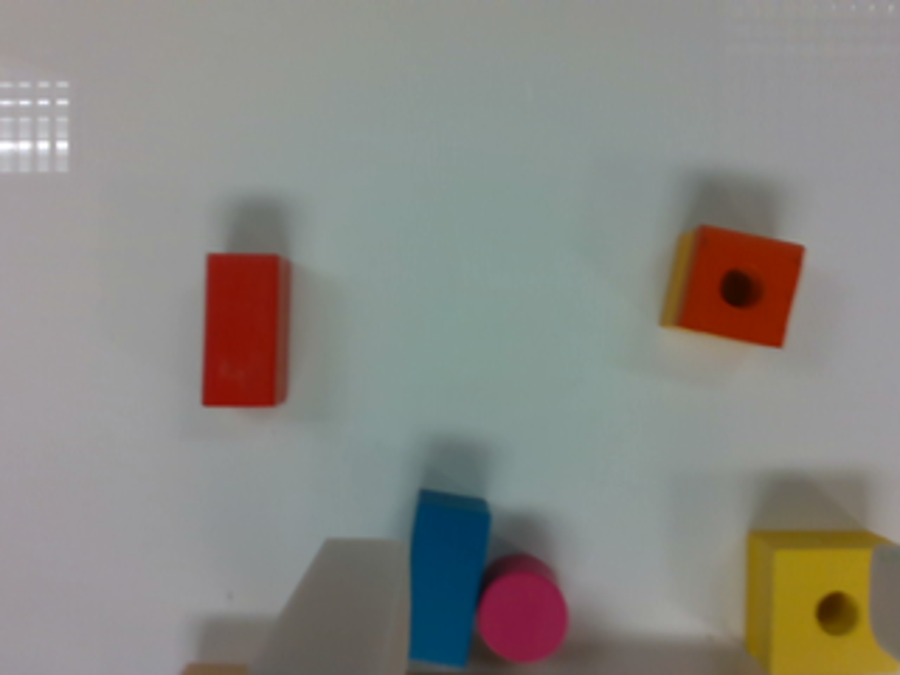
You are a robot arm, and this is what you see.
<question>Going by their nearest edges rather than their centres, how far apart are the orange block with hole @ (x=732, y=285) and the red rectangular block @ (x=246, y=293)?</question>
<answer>14.8 cm.</answer>
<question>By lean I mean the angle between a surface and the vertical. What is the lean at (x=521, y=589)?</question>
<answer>88 deg.</answer>
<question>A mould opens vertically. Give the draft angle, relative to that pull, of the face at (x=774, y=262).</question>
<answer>88 deg.</answer>
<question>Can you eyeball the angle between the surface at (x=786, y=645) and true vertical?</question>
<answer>89 deg.</answer>
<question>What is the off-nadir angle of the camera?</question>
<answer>1 deg.</answer>
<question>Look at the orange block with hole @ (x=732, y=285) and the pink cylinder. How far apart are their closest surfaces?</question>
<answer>10.7 cm.</answer>
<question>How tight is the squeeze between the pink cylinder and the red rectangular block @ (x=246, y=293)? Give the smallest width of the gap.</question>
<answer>10.5 cm.</answer>
